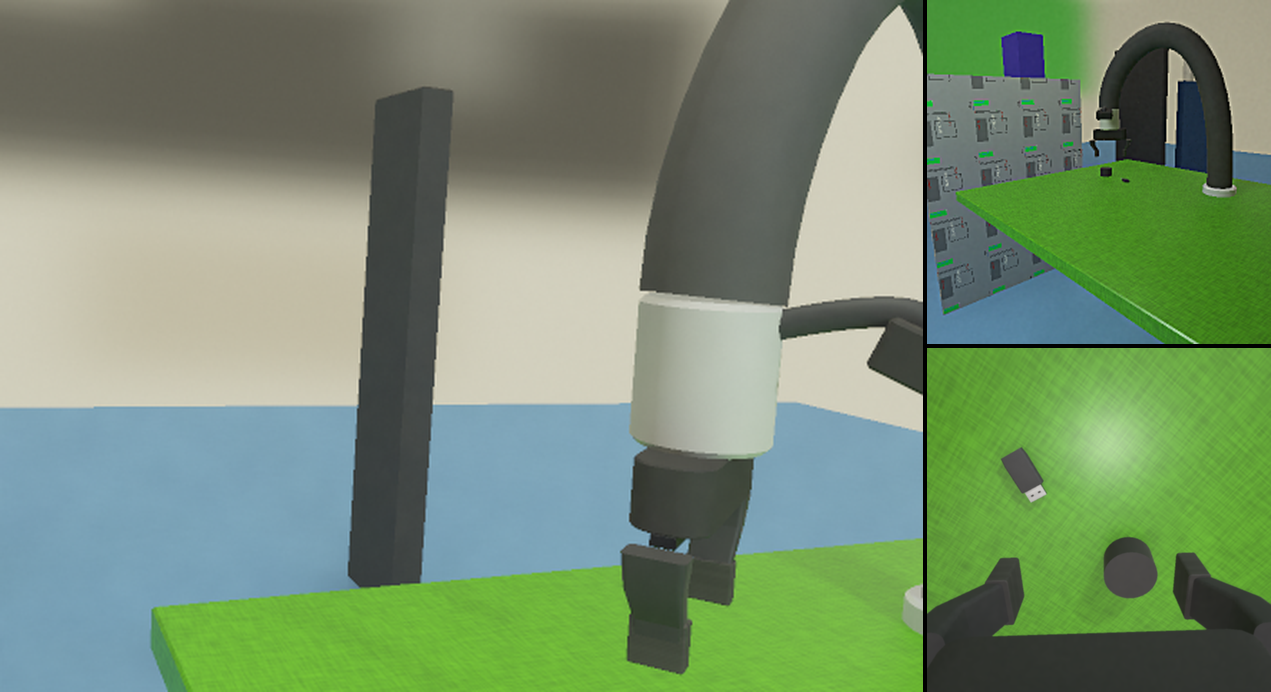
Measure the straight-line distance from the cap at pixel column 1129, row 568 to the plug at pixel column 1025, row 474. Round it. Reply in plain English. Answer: The plug at pixel column 1025, row 474 lies at a distance from the cap at pixel column 1129, row 568 of about 0.10 m.
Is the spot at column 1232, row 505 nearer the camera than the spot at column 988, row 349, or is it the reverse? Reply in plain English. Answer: Out of the spot at column 1232, row 505 and the spot at column 988, row 349, closest to the camera is the spot at column 988, row 349.
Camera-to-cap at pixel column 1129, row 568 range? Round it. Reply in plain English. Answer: The photo places the cap at pixel column 1129, row 568 at a depth of 0.21 m.
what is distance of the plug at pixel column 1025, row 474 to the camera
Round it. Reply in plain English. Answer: From the lens, the plug at pixel column 1025, row 474 is about 0.20 m away.
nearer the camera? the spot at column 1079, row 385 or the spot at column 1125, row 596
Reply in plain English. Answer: Comparing the spot at column 1079, row 385 with the spot at column 1125, row 596, the nearer to the camera is the spot at column 1079, row 385.
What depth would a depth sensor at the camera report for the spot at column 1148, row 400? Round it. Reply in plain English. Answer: From the lens, the spot at column 1148, row 400 is about 0.19 m away.
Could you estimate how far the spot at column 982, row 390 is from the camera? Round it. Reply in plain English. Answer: The camera is separated from the spot at column 982, row 390 by 0.19 m.
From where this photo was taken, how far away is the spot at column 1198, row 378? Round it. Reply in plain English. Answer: The spot at column 1198, row 378 is at a depth of 0.18 m.
